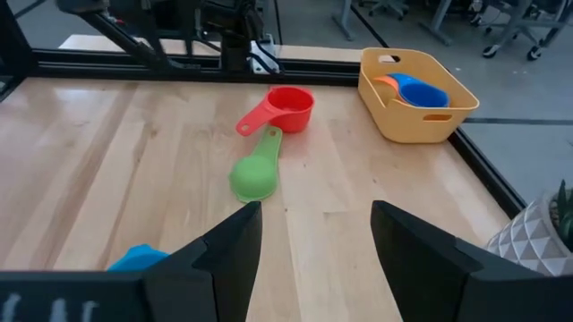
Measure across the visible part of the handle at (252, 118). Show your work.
Actual span ≈ 6.3 cm
Edge pixels: (235, 128), (272, 107)
Apparent span = √((272 − 235)² + (128 − 107)²) = 43 px
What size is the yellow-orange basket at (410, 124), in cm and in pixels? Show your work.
Actual span ≈ 21.6 cm
Edge pixels: (362, 51), (448, 135)
Apparent span = √((448 − 362)² + (135 − 51)²) = 120 px
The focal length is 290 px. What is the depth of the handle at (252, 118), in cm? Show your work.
Depth = focal length × actual span ÷ apparent span = 290 × 6.3 ÷ 43 = 42.5 cm
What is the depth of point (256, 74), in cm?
54.8
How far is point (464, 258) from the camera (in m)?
0.063
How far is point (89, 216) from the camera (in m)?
0.319
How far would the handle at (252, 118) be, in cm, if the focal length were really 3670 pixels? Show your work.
Depth = focal length × actual span ÷ apparent span = 3670 × 6.3 ÷ 43 = 537.7 cm
